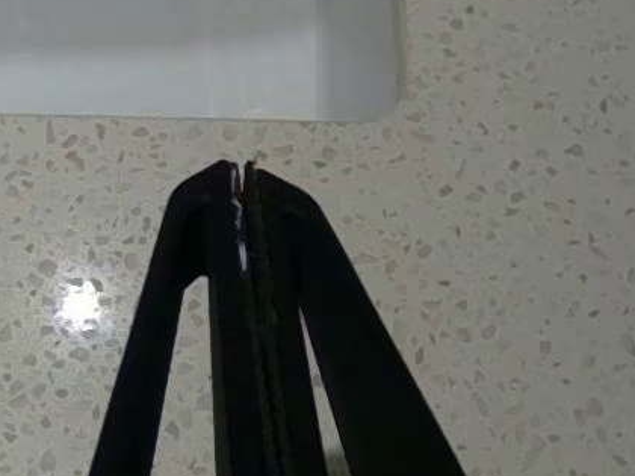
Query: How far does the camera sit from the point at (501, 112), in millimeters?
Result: Approx. 252 mm
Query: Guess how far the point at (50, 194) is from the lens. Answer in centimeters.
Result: Approx. 23.4 cm
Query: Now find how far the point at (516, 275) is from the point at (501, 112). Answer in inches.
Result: Approx. 1.8 in
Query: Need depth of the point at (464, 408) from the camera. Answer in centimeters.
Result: Approx. 21.3 cm
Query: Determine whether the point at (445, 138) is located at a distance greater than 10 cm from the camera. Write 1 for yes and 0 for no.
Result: 1
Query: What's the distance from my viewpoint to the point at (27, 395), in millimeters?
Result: Approx. 209 mm
